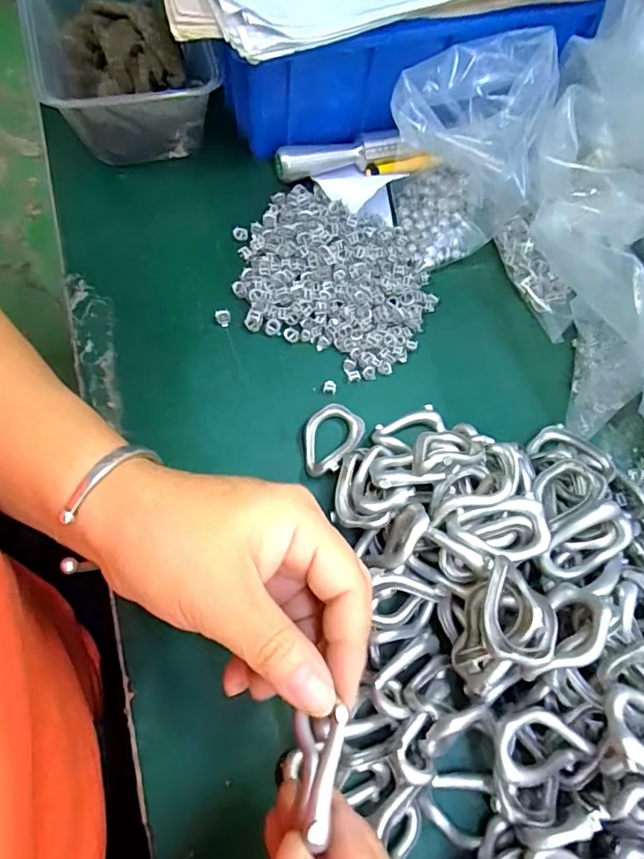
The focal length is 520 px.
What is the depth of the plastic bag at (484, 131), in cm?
33.1
